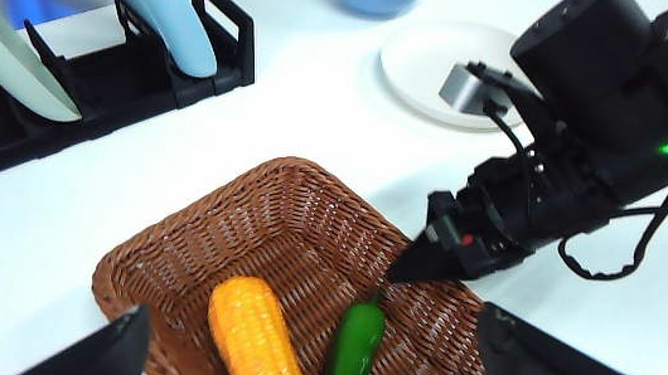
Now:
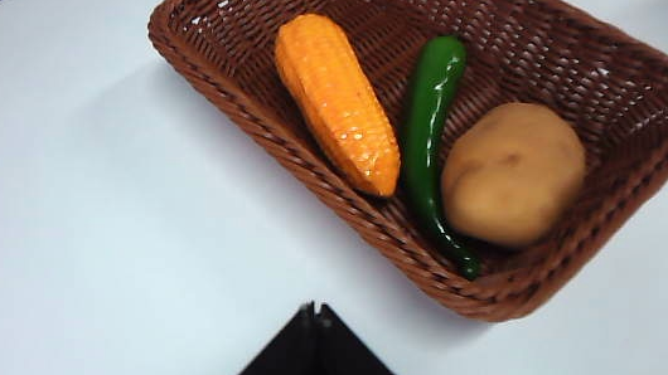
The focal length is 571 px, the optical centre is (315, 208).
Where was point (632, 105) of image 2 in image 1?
out of view
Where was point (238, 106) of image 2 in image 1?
out of view
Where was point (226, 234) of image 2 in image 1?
out of view
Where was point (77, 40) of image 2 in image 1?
[22, 246]
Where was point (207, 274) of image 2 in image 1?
out of view
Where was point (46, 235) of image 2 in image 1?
out of view
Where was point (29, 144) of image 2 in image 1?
out of view
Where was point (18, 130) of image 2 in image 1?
out of view
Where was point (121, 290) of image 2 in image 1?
out of view
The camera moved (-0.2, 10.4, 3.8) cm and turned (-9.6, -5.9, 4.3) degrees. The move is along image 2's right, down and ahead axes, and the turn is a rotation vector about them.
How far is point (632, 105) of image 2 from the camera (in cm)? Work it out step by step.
Same point in image 1: out of view, so can't triangulate
Depth by eye ≈ 32.1 cm
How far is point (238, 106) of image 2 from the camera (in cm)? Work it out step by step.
Same point in image 1: out of view, so can't triangulate
Depth by eye ≈ 31.7 cm
